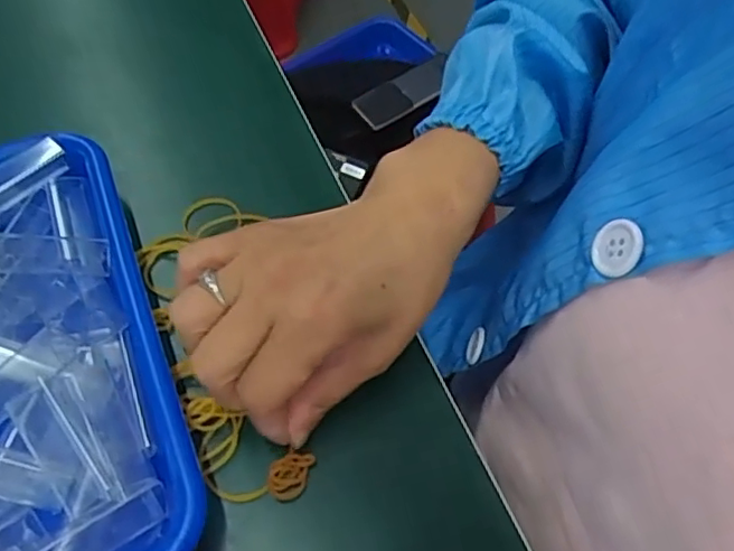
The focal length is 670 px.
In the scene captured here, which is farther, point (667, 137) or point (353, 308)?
point (353, 308)

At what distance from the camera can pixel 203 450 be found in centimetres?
29.5

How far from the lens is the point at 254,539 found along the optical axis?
0.914 feet

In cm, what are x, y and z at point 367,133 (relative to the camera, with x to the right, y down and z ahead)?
(0.0, -15.9, 75.2)

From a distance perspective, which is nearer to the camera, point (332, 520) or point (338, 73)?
point (332, 520)

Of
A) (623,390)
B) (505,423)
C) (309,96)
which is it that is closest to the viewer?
(623,390)

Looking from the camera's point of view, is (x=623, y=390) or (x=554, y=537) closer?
(x=623, y=390)

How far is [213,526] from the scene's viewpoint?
0.927 ft

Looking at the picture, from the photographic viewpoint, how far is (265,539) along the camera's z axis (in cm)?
27.8

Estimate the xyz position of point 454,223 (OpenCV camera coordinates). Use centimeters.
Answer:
(3.8, -2.2, 28.9)

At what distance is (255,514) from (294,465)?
0.085 feet

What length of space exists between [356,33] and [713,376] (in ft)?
2.34

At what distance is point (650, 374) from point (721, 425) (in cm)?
2.6

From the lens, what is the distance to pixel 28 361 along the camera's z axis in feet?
0.95

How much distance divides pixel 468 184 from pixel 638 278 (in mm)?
94

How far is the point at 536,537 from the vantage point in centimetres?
32.0

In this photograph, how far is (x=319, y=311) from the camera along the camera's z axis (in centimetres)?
24.8

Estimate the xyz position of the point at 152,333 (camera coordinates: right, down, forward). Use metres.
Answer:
(-0.103, 0.028, 0.315)

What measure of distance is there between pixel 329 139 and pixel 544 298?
0.50 m

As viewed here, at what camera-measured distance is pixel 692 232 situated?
0.21 metres

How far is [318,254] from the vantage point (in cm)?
26.6

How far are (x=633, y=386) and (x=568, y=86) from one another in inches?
6.39

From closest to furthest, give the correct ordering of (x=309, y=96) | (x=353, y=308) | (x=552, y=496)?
1. (x=353, y=308)
2. (x=552, y=496)
3. (x=309, y=96)
